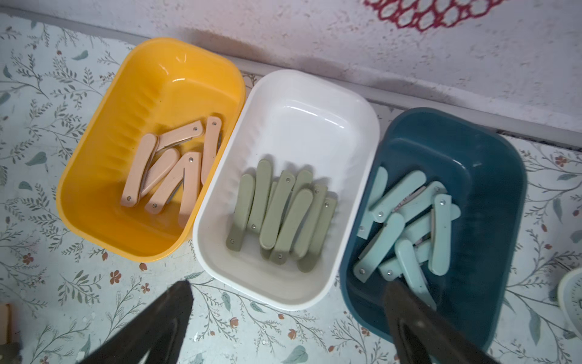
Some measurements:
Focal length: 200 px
**If the end effector wanted to touch the yellow tub at (174, 84), how should it shift along each of its own axes?**
left 7.1 in, up 2.7 in, forward 11.1 in

